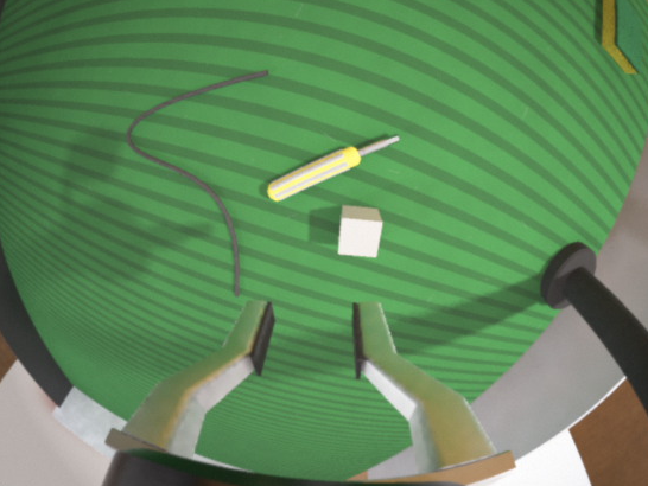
[INFO] the surface at <482, 357> or the screwdriver at pixel <324, 168> in front: the screwdriver at pixel <324, 168>
[INFO] the surface at <179, 350> or the block at pixel <360, 231> in front: the block at pixel <360, 231>
[INFO] the surface at <90, 190> or the surface at <579, 107> in front: the surface at <579, 107>
[INFO] the surface at <404, 145> or the surface at <526, 254> in front: the surface at <404, 145>
[INFO] range to the surface at <78, 154>: 197 mm
[INFO] Euclidean distance the block at pixel <360, 231> to the screwdriver at pixel <324, 168>: 52 mm
[INFO] distance from the surface at <404, 145> to the surface at <526, 254>: 178 mm
